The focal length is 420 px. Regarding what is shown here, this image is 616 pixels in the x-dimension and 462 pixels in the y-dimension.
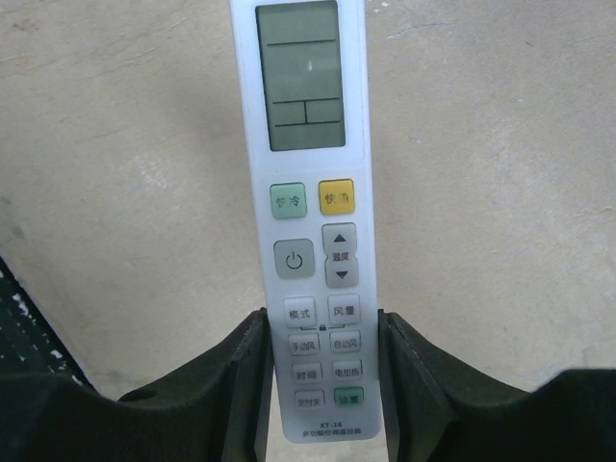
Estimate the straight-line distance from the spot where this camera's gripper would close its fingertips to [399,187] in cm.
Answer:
10.4

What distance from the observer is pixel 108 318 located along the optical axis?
0.252 m

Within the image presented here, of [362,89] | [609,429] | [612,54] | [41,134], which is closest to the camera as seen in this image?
[609,429]

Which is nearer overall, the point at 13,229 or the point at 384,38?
the point at 384,38

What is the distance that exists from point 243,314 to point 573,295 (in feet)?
0.610

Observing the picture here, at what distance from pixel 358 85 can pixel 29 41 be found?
0.730ft

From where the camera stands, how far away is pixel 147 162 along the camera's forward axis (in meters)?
0.241

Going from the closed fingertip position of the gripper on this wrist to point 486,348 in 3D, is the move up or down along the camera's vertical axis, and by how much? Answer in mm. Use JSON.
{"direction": "down", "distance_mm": 39}

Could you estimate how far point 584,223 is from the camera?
0.713 feet

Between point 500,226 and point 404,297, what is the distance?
6.6 cm

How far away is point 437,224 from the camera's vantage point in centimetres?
22.6

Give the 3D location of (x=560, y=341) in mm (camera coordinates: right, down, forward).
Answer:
(142, 62, 224)

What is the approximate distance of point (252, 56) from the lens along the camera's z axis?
11.2cm

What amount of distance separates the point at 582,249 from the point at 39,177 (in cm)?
30.9

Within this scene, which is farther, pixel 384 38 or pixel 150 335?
pixel 150 335

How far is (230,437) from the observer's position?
0.073 m

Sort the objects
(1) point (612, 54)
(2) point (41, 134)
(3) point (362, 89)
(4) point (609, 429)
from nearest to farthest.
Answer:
(4) point (609, 429)
(3) point (362, 89)
(1) point (612, 54)
(2) point (41, 134)

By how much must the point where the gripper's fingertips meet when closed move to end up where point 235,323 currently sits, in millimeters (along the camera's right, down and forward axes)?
(-49, 26, 96)

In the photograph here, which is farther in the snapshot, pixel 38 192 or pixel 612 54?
pixel 38 192

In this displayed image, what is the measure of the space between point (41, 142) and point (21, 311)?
10.0 centimetres

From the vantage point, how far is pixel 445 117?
0.724 ft

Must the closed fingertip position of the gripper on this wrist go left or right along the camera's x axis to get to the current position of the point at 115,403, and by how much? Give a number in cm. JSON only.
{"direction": "left", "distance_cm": 2.6}

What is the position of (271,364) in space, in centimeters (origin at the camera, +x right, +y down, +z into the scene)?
(-1.1, 4.1, 12.8)

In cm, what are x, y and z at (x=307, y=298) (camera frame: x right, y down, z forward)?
(0.0, 2.1, 13.0)

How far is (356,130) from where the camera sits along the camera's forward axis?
0.380 feet

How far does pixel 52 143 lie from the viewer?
9.69 inches

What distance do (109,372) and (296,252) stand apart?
19.1 cm
